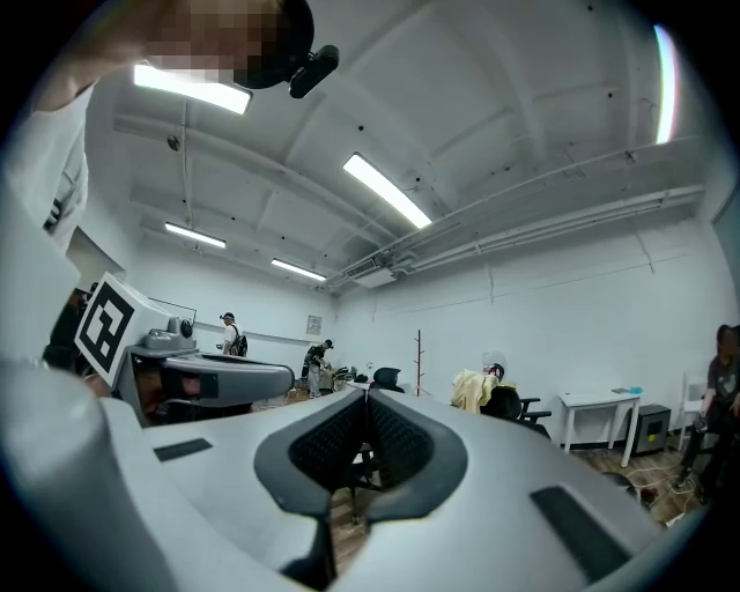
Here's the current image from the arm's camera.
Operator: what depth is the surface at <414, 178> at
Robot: Close to 2.15 m.
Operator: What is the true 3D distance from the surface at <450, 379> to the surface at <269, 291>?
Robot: About 4.42 m.
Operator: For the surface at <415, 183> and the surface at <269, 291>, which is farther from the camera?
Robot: The surface at <269, 291>, by depth.
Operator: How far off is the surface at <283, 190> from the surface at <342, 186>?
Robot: The distance is about 0.86 m.
